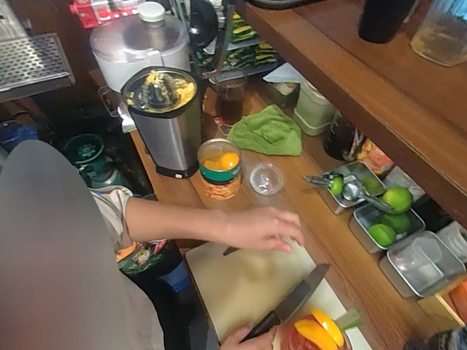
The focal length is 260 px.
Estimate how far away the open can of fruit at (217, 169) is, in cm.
64.4
